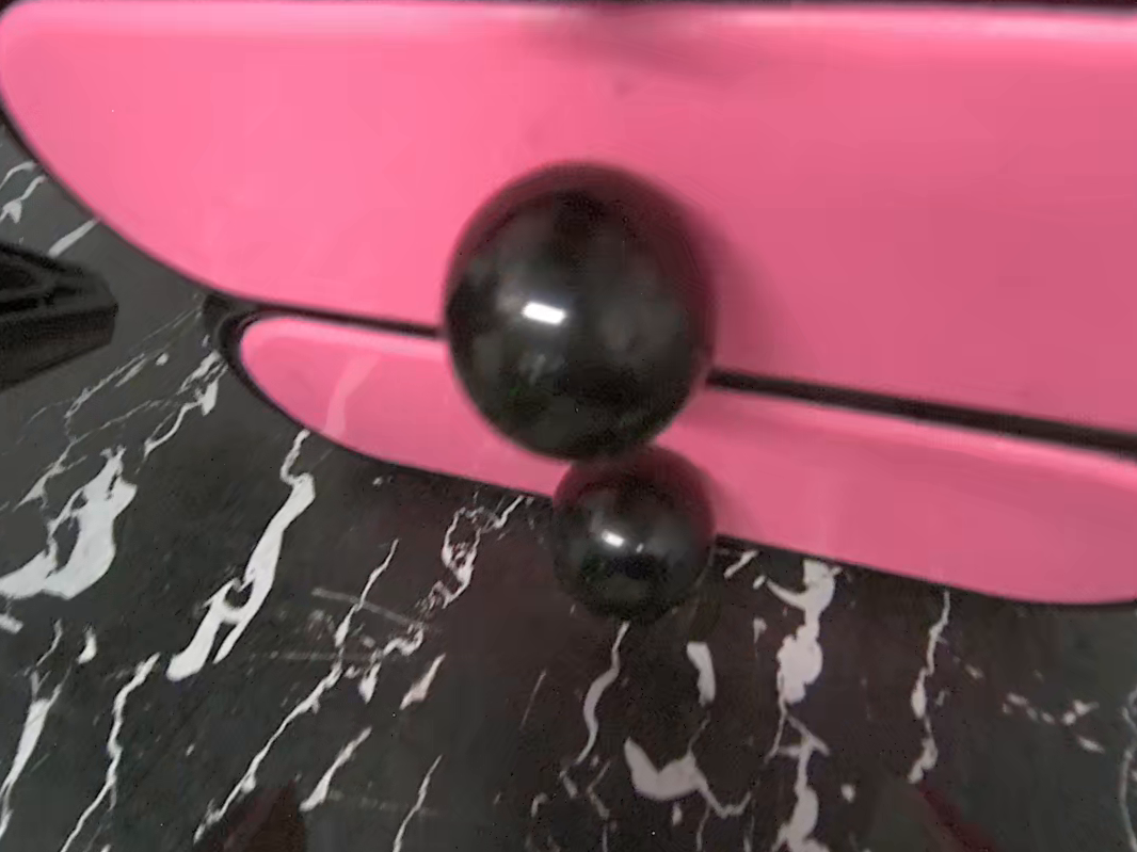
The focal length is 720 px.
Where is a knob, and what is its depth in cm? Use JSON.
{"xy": [581, 304], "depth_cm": 7.0}
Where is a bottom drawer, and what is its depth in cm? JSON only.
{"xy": [987, 513], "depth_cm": 11.1}
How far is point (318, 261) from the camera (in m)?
0.10
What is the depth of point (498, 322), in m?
0.07
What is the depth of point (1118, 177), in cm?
6.2
